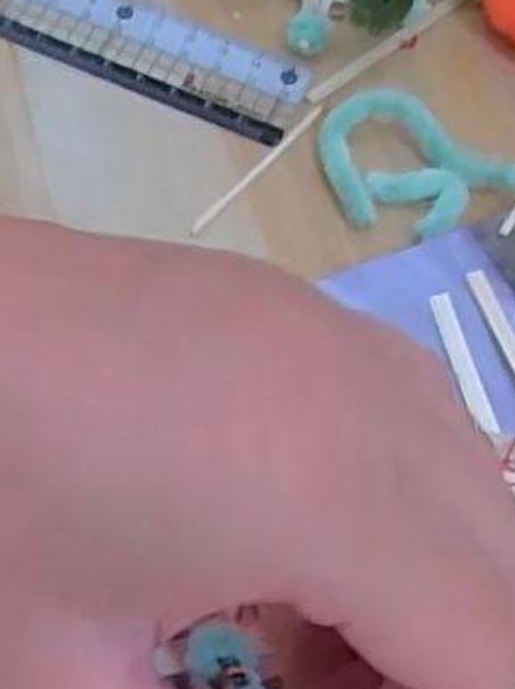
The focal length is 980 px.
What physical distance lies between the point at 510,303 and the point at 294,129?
0.073 m

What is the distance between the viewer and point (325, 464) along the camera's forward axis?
12.6 cm

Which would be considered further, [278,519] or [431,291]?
[431,291]

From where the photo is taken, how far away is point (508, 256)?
250 mm

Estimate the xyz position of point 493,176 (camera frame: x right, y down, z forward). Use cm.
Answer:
(5.9, -4.3, 26.1)

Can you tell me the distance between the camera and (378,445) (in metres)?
0.132

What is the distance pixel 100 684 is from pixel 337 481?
42 millimetres

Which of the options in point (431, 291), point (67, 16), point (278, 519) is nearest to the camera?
point (278, 519)

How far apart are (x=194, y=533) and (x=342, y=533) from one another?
0.018 metres

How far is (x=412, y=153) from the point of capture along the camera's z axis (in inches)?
10.56

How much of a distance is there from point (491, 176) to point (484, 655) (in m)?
0.156

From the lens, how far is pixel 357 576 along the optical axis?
0.411 feet

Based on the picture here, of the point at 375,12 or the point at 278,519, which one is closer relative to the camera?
the point at 278,519

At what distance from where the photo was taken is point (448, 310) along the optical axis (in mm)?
242

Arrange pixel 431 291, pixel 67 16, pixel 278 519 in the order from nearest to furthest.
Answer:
pixel 278 519, pixel 431 291, pixel 67 16

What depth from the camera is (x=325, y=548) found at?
4.87 inches

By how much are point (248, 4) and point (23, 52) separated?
0.068 meters

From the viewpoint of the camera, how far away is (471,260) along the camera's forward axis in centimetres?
24.6

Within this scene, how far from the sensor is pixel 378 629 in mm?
129

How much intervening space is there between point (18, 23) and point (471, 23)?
131 mm

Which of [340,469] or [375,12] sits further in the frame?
[375,12]

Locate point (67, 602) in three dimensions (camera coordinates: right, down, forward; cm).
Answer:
(-2.5, 3.4, 12.7)

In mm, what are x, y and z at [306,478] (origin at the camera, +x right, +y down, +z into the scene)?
(6, 17, 124)
